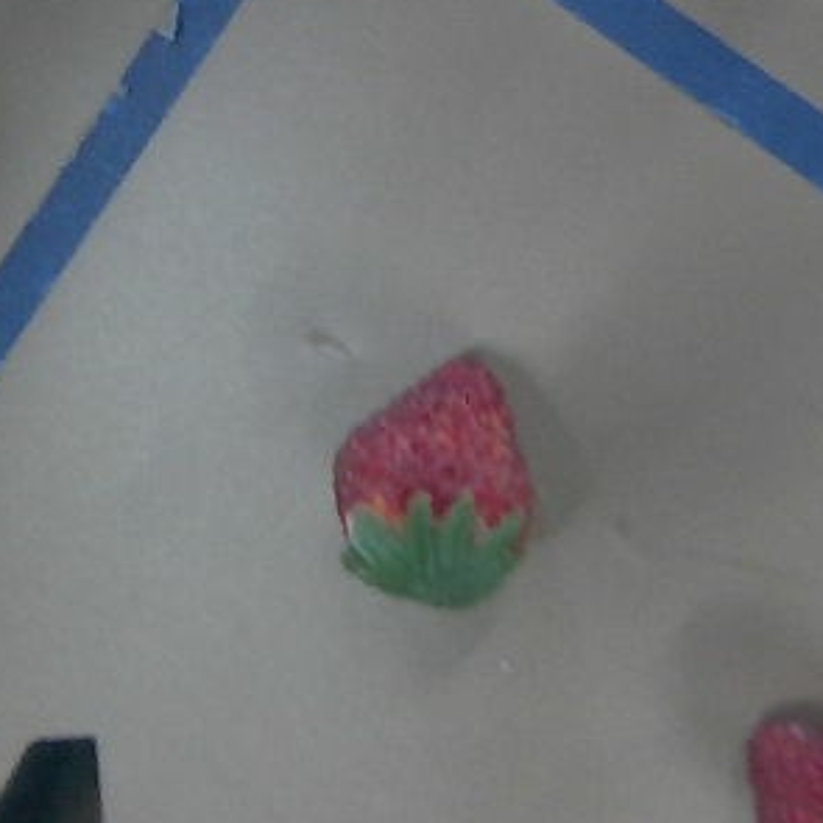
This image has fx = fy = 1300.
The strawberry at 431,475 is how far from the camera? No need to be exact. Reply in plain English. In this image, the depth of the strawberry at 431,475 is roughly 191 mm.
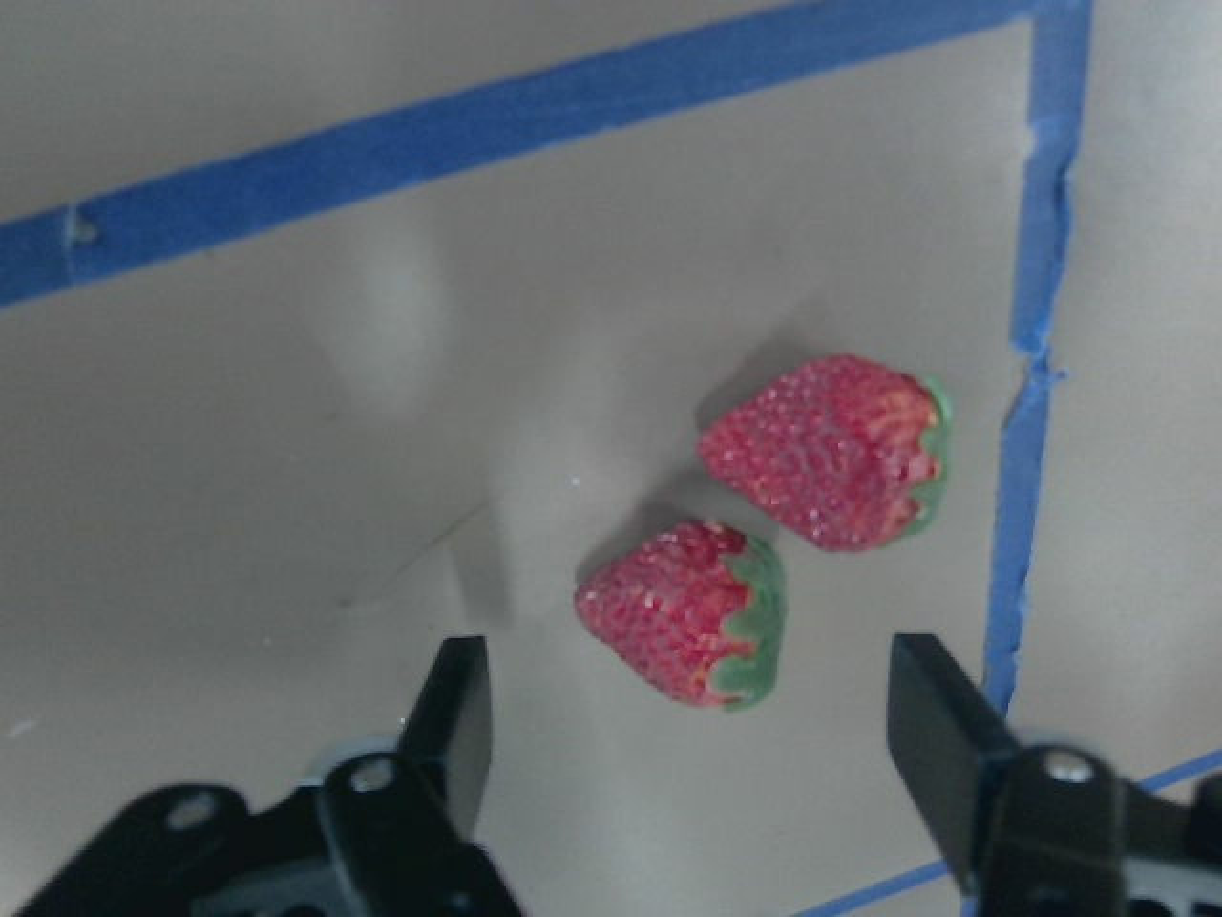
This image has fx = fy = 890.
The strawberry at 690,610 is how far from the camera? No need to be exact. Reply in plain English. In this image, the depth of the strawberry at 690,610 is roughly 142 mm.
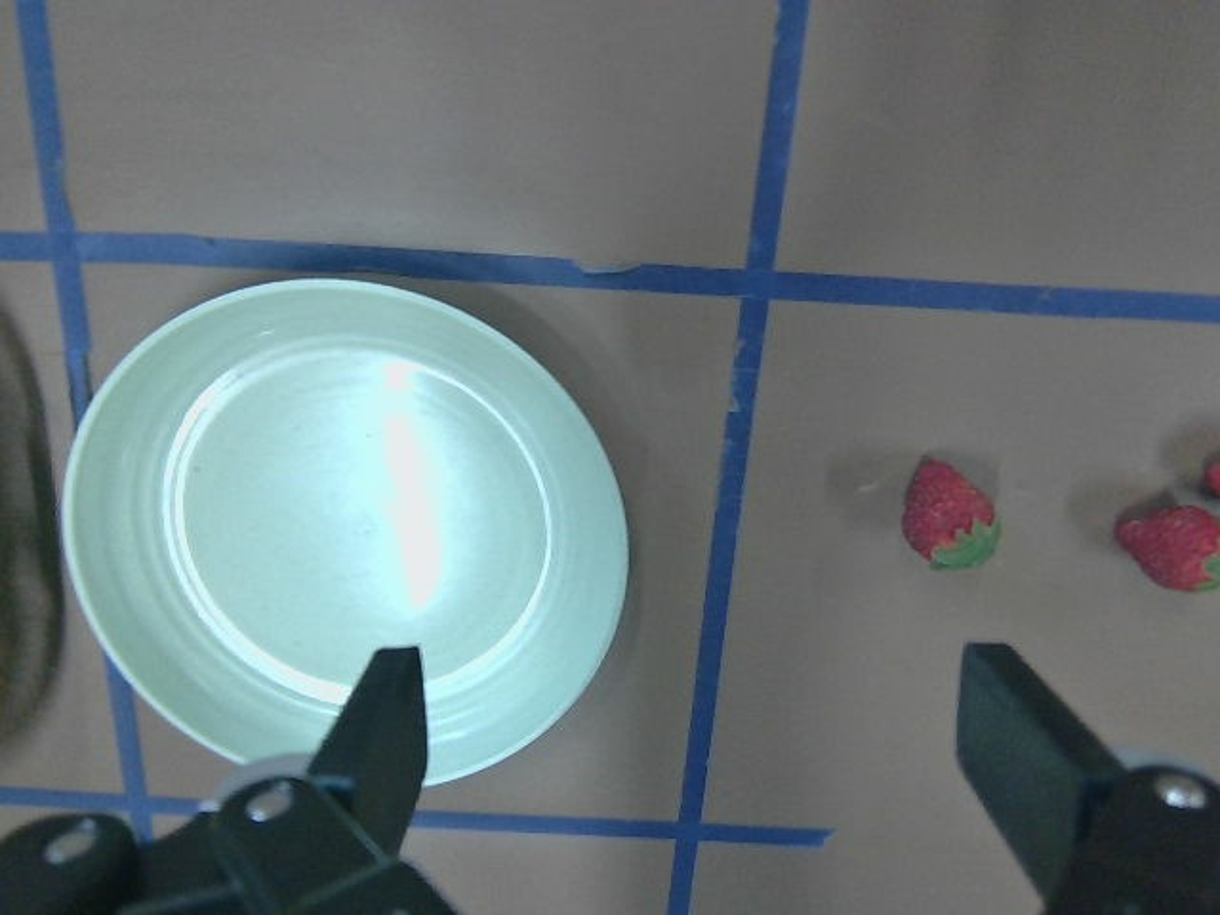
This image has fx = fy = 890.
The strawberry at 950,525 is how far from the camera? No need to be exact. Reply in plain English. In this image, the depth of the strawberry at 950,525 is roughly 307 mm.
